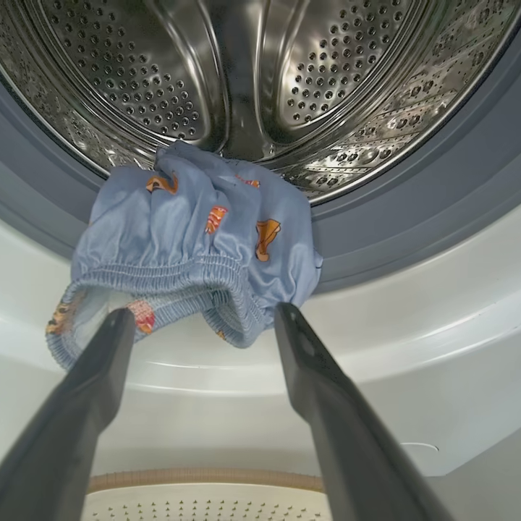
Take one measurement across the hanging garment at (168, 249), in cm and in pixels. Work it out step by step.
Physical size ~ 12.2 cm
Edge pixels: (72, 262), (312, 232)
Size in the image = sqrt((312 - 72)**2 + (262 - 232)**2) = 242 px
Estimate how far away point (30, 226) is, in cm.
17.5
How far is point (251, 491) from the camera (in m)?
0.298
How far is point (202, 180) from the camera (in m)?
0.181
